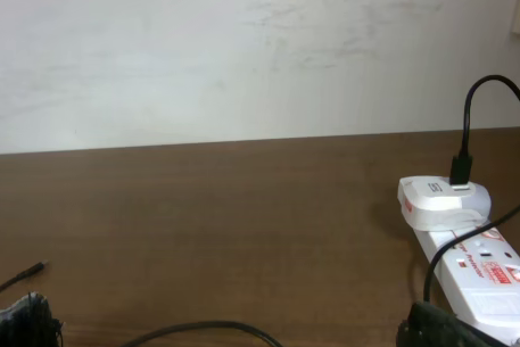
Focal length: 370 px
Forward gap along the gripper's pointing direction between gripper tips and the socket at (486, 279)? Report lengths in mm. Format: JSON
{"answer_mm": 154}
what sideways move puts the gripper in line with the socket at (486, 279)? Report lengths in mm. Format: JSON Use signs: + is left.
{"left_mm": -195}
